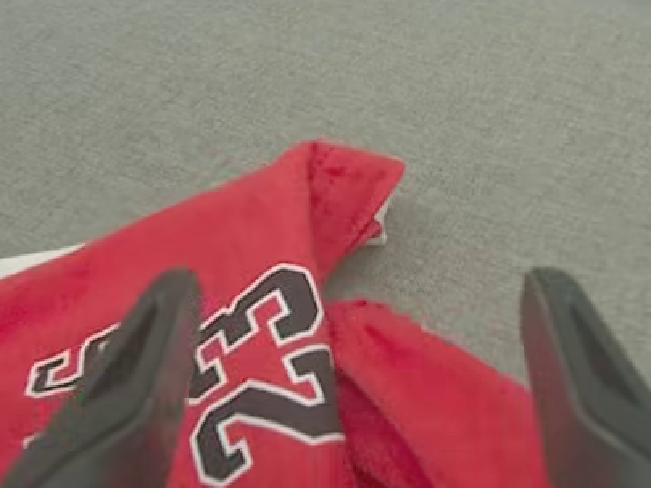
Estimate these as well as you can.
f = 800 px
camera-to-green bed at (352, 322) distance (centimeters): not in view
measured distance the surface at (216, 318) to the lettering at (302, 306) (centimeters): 1.6
camera-to-surface at (634, 258) distance (centimeters): 19.7
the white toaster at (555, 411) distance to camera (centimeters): no white toaster in view
